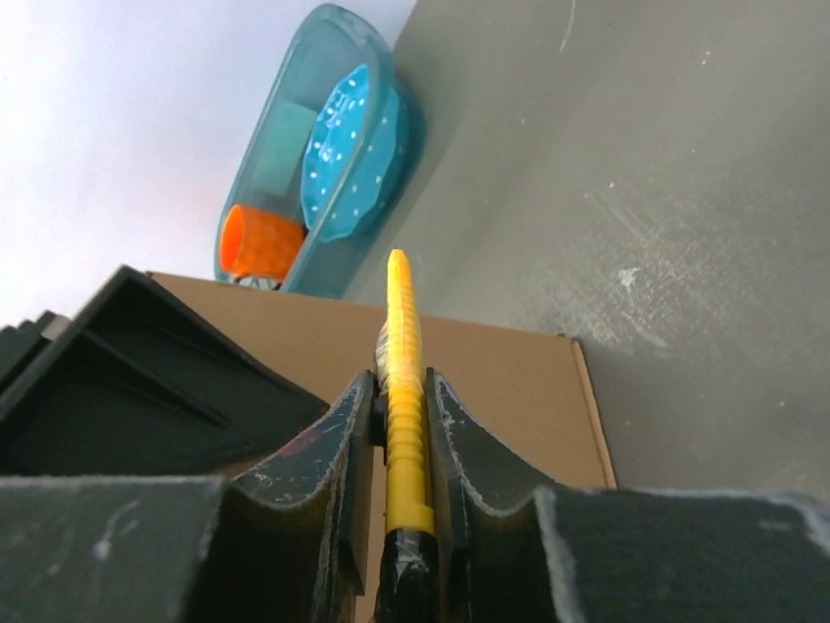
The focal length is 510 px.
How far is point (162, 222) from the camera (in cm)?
67.3
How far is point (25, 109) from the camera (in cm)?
52.7
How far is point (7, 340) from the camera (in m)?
0.15
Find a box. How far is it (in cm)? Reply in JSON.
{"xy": [523, 382], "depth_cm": 29.6}
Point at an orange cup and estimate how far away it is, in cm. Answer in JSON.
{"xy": [261, 243], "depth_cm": 62.0}
